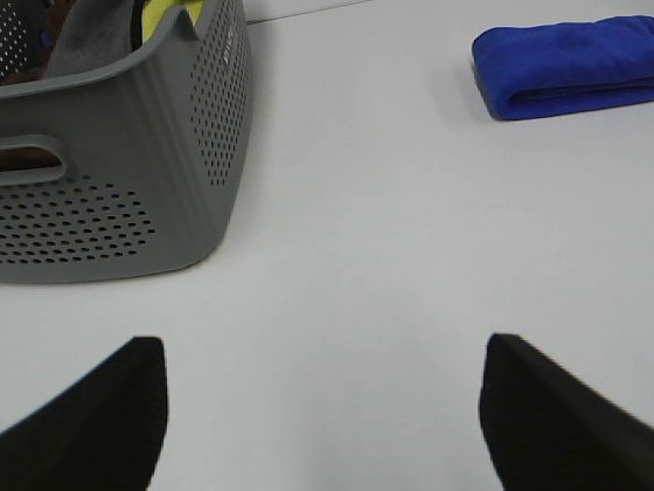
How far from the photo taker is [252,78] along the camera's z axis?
0.60 metres

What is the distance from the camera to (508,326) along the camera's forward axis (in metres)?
0.40

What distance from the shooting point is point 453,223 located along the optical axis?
0.47 m

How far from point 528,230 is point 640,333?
4.20 inches

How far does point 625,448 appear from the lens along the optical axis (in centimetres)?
7.9

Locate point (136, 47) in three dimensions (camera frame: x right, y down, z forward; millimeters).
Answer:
(-153, -158, 458)

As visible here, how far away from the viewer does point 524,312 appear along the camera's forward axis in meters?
0.41

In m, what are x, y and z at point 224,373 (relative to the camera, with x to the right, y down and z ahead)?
(-0.070, 0.088, 0.401)

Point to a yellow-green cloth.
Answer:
(174, 0)

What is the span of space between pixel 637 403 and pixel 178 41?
14.22 inches

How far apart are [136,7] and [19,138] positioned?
0.19m

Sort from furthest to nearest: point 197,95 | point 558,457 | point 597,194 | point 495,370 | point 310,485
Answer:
1. point 597,194
2. point 197,95
3. point 310,485
4. point 495,370
5. point 558,457

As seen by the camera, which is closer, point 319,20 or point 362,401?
point 362,401

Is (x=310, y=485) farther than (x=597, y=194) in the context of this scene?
No

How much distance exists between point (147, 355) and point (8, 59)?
21.22 inches

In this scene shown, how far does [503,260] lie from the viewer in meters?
0.44

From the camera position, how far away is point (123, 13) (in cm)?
47.2

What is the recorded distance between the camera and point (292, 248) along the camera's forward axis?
0.46 meters
